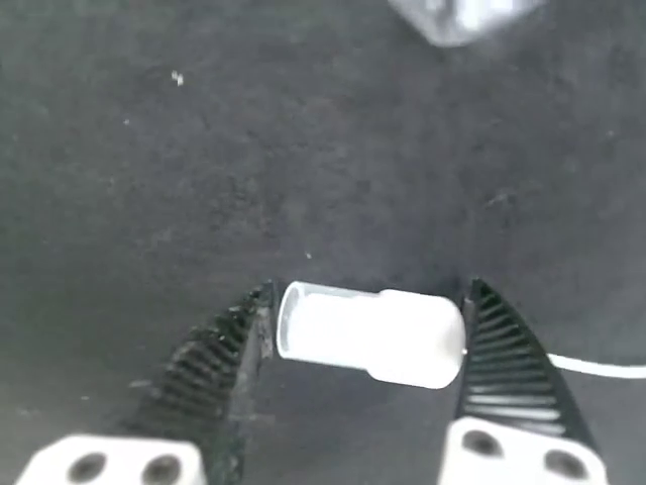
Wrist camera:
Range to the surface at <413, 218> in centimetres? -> approx. 11.6 centimeters
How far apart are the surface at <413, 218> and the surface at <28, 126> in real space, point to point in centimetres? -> approx. 8.7 centimeters
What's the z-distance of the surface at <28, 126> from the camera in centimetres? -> approx. 9.2 centimeters
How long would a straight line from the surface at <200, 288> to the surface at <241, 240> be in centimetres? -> approx. 1.8 centimeters
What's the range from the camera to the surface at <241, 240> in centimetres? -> approx. 11.2 centimeters
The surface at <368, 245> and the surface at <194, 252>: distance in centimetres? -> approx. 4.4 centimeters
